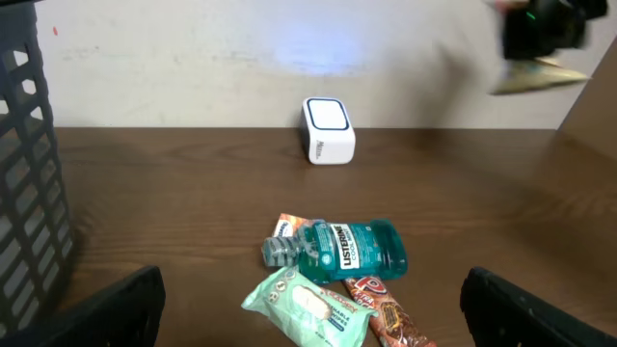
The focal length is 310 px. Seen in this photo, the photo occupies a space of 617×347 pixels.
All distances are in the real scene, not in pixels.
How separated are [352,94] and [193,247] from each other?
465 millimetres

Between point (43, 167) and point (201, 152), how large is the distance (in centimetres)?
31.4

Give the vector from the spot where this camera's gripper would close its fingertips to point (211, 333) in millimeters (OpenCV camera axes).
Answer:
(-97, 125, 212)

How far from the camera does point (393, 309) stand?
0.34m

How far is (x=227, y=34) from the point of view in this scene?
0.56 metres

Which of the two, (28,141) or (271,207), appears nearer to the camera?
(28,141)

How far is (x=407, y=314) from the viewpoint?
1.175 ft

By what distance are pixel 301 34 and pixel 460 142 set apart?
463 millimetres

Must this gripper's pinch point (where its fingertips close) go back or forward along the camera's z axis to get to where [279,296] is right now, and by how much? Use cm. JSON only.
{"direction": "forward", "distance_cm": 23.5}

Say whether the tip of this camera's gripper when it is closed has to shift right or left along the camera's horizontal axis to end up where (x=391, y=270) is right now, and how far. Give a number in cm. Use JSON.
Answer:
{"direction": "right", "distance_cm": 9.8}

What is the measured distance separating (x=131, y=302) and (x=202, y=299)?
280 millimetres

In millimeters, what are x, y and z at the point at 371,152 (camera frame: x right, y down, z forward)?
(127, -44, 655)

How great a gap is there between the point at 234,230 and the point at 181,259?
0.08 m

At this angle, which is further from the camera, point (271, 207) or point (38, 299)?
point (271, 207)

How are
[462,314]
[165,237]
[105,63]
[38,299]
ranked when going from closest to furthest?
[38,299], [462,314], [165,237], [105,63]

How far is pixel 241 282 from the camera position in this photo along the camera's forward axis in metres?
0.36

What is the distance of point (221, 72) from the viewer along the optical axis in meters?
0.59

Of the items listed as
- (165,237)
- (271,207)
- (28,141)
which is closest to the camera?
(28,141)

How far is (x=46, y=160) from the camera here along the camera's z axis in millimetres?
255

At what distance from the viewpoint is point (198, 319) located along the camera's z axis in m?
0.32

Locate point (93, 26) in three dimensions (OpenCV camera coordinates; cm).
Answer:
(-35.5, -24.0, 50.4)

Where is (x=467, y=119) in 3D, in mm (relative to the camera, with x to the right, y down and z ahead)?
(406, -143, 808)

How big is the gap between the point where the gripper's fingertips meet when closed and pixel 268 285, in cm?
26.6

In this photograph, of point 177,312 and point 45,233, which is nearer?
point 45,233

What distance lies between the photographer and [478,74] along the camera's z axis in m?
0.74

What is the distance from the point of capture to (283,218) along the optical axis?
438 millimetres

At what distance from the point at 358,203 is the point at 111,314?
0.45 meters
